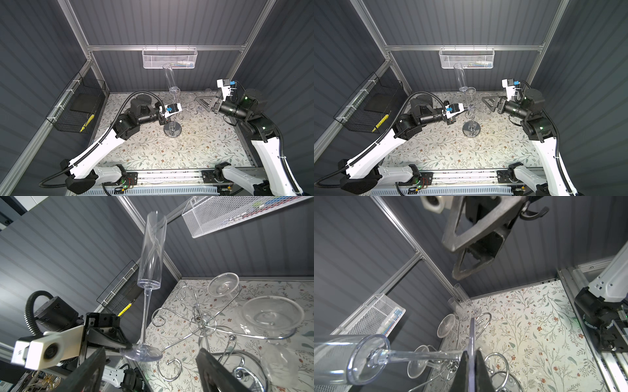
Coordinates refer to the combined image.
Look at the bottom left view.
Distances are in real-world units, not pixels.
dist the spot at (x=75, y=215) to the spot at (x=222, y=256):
871 mm
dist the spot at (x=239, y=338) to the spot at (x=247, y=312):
344 mm
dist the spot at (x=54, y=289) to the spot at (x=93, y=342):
630 mm
